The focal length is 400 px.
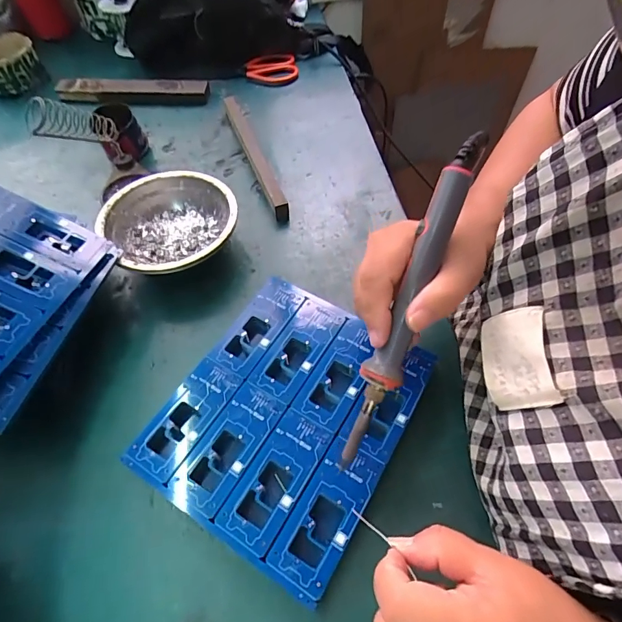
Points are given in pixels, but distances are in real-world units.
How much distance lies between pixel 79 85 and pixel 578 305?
63.7 centimetres

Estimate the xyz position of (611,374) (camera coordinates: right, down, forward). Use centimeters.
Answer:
(15.0, 3.2, 20.0)

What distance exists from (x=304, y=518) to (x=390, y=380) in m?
0.109

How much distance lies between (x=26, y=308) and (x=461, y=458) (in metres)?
0.336

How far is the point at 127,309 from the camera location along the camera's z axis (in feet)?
1.248

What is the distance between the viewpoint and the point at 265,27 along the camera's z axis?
1.759 ft

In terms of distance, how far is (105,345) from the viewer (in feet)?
1.177

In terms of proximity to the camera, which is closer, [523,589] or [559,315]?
[523,589]

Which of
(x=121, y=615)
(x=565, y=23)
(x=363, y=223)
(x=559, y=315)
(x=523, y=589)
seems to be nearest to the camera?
(x=523, y=589)

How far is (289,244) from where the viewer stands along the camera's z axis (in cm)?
41.7

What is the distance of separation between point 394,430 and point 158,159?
0.418 meters

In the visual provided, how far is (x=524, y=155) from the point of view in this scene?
1.160 feet

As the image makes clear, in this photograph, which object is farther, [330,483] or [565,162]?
[330,483]

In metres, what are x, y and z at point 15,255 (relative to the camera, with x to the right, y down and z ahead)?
(-0.225, -0.042, 0.307)

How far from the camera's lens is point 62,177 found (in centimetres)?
47.4

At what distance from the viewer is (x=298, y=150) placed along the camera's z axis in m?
0.488

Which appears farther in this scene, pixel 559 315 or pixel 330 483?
pixel 330 483

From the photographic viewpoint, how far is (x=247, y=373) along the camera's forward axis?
32.0 cm

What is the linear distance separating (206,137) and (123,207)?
0.160 meters

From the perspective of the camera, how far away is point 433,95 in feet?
2.558

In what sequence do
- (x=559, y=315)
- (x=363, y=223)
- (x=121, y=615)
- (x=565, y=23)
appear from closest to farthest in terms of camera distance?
(x=559, y=315), (x=121, y=615), (x=363, y=223), (x=565, y=23)

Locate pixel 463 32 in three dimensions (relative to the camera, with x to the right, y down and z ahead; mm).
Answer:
(269, -492, 708)

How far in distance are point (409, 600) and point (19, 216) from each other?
14.67 inches
